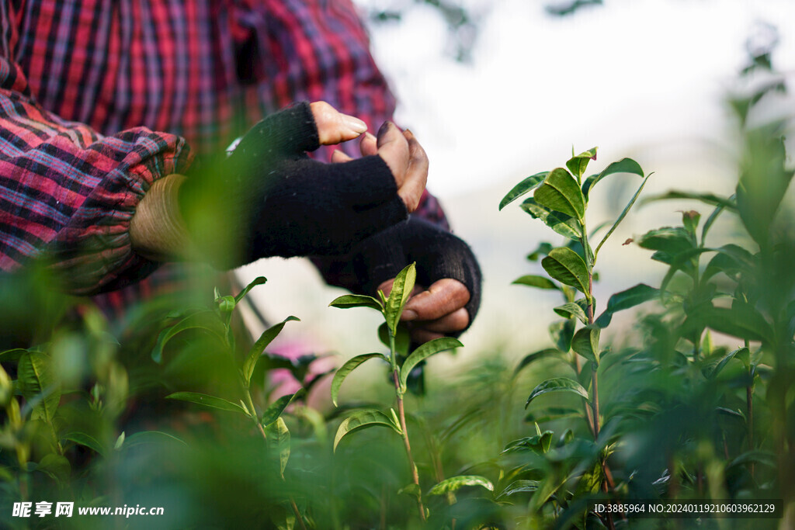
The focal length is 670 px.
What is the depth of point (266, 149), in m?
0.482
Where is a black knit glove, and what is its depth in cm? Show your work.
Pixel: (286, 197)
Opposite edges: (181, 206), (396, 188)
Span in the image = sqrt((396 - 181)**2 + (206 - 188)**2) = 216 px
Actual span ~ 15.3 cm
Distance = focal length * actual span / span in the image = 670 * 15.3 / 216 = 47.5 cm
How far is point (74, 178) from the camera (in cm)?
52.7
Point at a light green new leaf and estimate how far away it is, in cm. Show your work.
Pixel: (206, 400)
Opposite edges: (168, 394), (244, 410)
Span in the image = sqrt((244 - 168)**2 + (410 - 394)**2) = 78 px
Actual span ~ 3.9 cm
Distance = focal length * actual span / span in the image = 670 * 3.9 / 78 = 33.5 cm
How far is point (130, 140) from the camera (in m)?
0.541
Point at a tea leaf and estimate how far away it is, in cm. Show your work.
Pixel: (622, 214)
Opposite edges: (594, 260), (650, 173)
Span in the image = sqrt((650 - 594)**2 + (260 - 173)**2) = 103 px
Actual span ~ 4.6 cm
Distance = focal length * actual span / span in the image = 670 * 4.6 / 103 = 29.9 cm
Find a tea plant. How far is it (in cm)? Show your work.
Pixel: (398, 381)
Opposite edges: (379, 292), (425, 519)
Span in the image = sqrt((425 - 379)**2 + (519 - 292)**2) = 232 px
Actual span ~ 11.5 cm
Distance = focal length * actual span / span in the image = 670 * 11.5 / 232 = 33.2 cm
